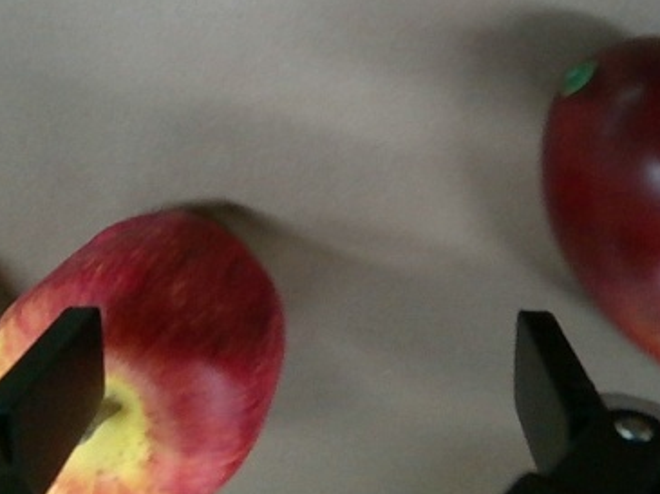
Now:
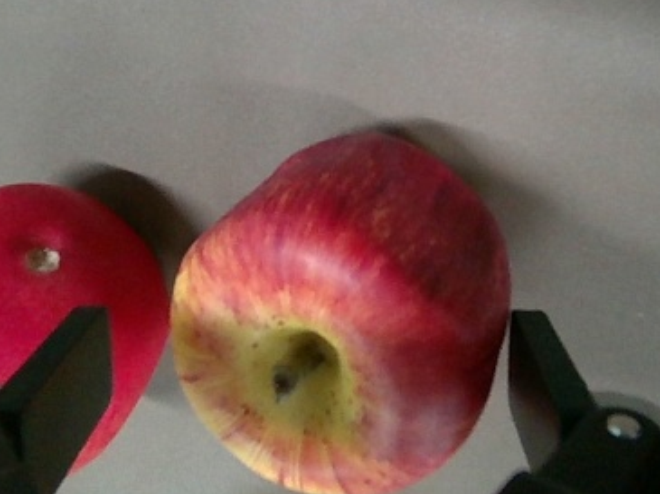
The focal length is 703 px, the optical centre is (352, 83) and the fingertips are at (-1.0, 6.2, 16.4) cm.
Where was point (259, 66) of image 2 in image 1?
[84, 143]
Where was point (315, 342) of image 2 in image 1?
[114, 393]
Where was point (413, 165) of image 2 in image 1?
[210, 243]
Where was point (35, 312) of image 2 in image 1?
out of view
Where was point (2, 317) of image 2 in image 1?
out of view
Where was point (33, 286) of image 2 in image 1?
out of view
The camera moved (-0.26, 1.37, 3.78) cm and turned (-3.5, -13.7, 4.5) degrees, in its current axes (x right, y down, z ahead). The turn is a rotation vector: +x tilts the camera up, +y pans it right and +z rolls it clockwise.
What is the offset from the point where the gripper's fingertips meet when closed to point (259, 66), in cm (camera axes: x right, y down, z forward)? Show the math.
Match in image 1: (84, 143)
Lens distortion: small
Without the rotation = (84, 143) rotated by (3.5, 13.7, -4.5) degrees = (268, 111)
Disparity in y = 111 - 66 = 45 px
Pixels from centre = 111 - 83 = 28 px
Depth = (focal length * move down - pixels from centre * move ahead) / disparity = (703 * 1.37 - 28 * 3.78) / 45 = (963.11 - 105.84) / 45 = 857.27 / 45 = 19.1 cm
Right of the camera = (x - centre x) * depth / focal length = (259 - 352) * 19.1 / 703 = -2.5 cm
Down from the camera = (y - centre y) * depth / focal length = (66 - 83) * 19.1 / 703 = -0.5 cm
From the fingertips = (right, down, depth) - fingertips = (-2.5, -0.5, 19.1) - (-1.0, 6.2, 16.4) = (-1.5, -6.7, 2.7) cm
Between the fingers? no
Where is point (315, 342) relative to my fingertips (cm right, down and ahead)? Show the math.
Match in image 1: (114, 393)
Lens distortion: small
Without the rotation = (114, 393) rotated by (3.5, 13.7, -4.5) degrees = (315, 340)
Disparity in y = 340 - 342 = -2 px, too small to triangulate
Estimated depth ≈ 14.2 cm
Right of the camera = (x - centre x) * depth / focal length = (315 - 352) * 14.2 / 703 = -0.7 cm
Down from the camera = (y - centre y) * depth / focal length = (342 - 83) * 14.2 / 703 = 5.2 cm
From the fingertips = (right, down, depth) - fingertips = (-0.7, 5.2, 14.2) - (-1.0, 6.2, 16.4) = (0.3, -1.0, -2.2) cm
Between the fingers? maybe
